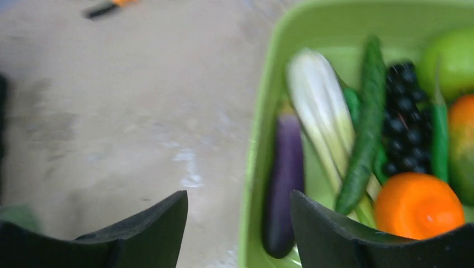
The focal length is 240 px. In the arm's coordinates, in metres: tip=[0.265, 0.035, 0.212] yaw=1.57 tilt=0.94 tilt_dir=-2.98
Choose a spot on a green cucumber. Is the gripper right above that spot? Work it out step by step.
Green cucumber: pixel (366, 129)
Where the gripper would land: (265, 189)
Offset right in the image: about 0.116 m
Offset up in the image: about 0.065 m
Image right, in the arm's axes = (cos(yaw), sin(yaw)) = (cos(1.57), sin(1.57)) = (0.001, 1.000)
Image up, in the arm's axes = (-sin(yaw), cos(yaw)) = (-1.000, 0.001)
Move = offset right * image right + offset up * image up = 0.116 * (0.001, 1.000) + 0.065 * (-1.000, 0.001) = (-0.065, 0.116) m
Target = tip + move = (0.265, 0.035) + (-0.065, 0.116) = (0.200, 0.151) m
Length of the move = sqrt((-0.065)^2 + 0.116^2) = 0.133 m
Lined up (within 0.02 m)? 0.133 >= 0.02, so no
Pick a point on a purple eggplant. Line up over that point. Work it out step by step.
Purple eggplant: pixel (285, 178)
Where the gripper would land: (265, 189)
Offset right in the image: about 0.025 m
Offset up in the image: about 0.012 m
Image right, in the arm's axes = (cos(yaw), sin(yaw)) = (cos(1.57), sin(1.57)) = (0.001, 1.000)
Image up, in the arm's axes = (-sin(yaw), cos(yaw)) = (-1.000, 0.001)
Move = offset right * image right + offset up * image up = 0.025 * (0.001, 1.000) + 0.012 * (-1.000, 0.001) = (-0.012, 0.025) m
Target = tip + move = (0.265, 0.035) + (-0.012, 0.025) = (0.253, 0.060) m
Length of the move = sqrt((-0.012)^2 + 0.025^2) = 0.028 m
Lined up before the move (within 0.02 m)? 0.028 >= 0.02, so no
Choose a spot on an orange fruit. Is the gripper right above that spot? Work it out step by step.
Orange fruit: pixel (420, 204)
Where the gripper would land: (265, 189)
Offset right in the image: about 0.152 m
Offset up in the image: about -0.014 m
Image right, in the arm's axes = (cos(yaw), sin(yaw)) = (cos(1.57), sin(1.57)) = (0.001, 1.000)
Image up, in the arm's axes = (-sin(yaw), cos(yaw)) = (-1.000, 0.001)
Move = offset right * image right + offset up * image up = 0.152 * (0.001, 1.000) + (-0.014) * (-1.000, 0.001) = (0.014, 0.152) m
Target = tip + move = (0.265, 0.035) + (0.014, 0.152) = (0.279, 0.187) m
Length of the move = sqrt(0.014^2 + 0.152^2) = 0.153 m
Lined up (within 0.02 m)? 0.153 >= 0.02, so no
